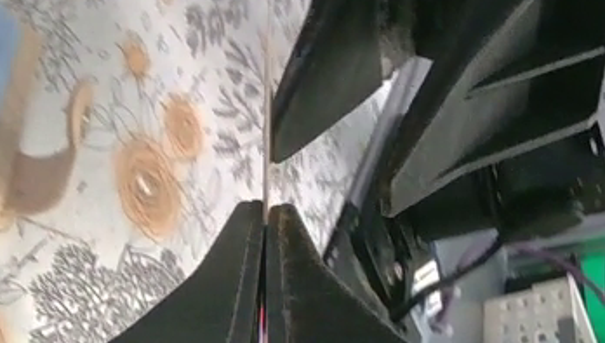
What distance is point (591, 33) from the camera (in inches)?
8.26

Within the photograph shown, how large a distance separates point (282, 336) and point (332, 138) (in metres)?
0.406

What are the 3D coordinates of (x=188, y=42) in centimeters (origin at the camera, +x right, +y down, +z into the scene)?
(-5.4, -6.0, 34.6)

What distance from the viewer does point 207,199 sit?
32.7 centimetres

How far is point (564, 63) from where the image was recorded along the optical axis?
0.683ft

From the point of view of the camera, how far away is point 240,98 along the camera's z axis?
379 mm

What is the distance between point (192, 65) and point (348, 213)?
165 mm

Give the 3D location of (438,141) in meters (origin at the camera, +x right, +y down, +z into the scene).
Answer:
(0.034, -0.008, 0.191)

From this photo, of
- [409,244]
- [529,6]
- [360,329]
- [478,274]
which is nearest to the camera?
[360,329]

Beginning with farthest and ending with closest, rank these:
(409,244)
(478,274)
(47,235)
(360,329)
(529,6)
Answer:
(478,274) → (409,244) → (47,235) → (529,6) → (360,329)

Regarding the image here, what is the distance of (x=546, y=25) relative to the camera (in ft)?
0.687

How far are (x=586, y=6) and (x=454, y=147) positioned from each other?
0.183 feet

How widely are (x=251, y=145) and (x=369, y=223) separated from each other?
0.125 meters

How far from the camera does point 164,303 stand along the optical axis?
0.304ft

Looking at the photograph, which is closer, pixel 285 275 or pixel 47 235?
pixel 285 275

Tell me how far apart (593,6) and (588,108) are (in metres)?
0.031

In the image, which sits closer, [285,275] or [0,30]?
[285,275]

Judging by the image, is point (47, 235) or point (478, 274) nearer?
point (47, 235)

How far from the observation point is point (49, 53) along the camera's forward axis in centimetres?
25.6

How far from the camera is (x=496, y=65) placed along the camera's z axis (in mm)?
198

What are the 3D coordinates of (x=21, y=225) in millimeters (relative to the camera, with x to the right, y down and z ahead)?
(-85, 16, 225)

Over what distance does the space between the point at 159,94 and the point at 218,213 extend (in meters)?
0.059

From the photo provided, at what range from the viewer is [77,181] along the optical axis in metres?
0.253
